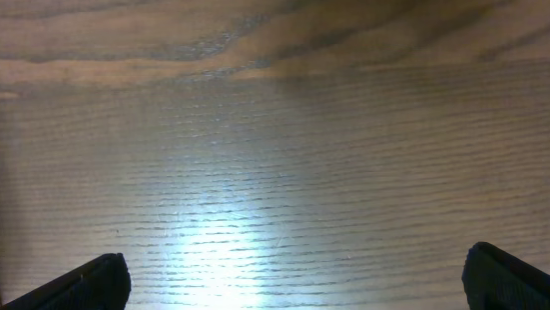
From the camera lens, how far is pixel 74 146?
0.213 m

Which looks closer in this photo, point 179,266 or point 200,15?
point 200,15

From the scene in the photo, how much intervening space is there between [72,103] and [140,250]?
105 mm

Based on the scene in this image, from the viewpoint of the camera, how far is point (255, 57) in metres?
0.191

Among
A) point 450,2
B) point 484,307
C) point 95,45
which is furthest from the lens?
point 95,45

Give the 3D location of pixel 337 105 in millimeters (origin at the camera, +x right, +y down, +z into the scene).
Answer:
(37, -29, 191)

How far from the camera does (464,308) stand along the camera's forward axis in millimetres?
202

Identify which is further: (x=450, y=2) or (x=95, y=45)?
(x=95, y=45)

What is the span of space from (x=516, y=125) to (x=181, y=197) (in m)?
0.207

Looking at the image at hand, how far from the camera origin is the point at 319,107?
19.2cm

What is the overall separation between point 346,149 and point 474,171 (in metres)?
0.077

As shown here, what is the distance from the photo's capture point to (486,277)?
0.081 metres

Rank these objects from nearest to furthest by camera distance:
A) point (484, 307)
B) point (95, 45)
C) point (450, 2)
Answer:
point (484, 307), point (450, 2), point (95, 45)

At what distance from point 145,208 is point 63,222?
6.1cm

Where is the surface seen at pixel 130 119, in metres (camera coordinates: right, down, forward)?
(-0.091, -0.022, 0.206)

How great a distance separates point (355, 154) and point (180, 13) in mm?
133

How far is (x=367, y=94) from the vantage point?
0.616ft

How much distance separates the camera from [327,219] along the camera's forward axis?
0.203 metres

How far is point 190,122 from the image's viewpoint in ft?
0.662

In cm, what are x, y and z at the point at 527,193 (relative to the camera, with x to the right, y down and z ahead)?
(15.1, 2.3, 18.7)

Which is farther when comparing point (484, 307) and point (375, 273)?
point (375, 273)

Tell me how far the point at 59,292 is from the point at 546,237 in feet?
0.799

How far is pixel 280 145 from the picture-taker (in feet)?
0.650
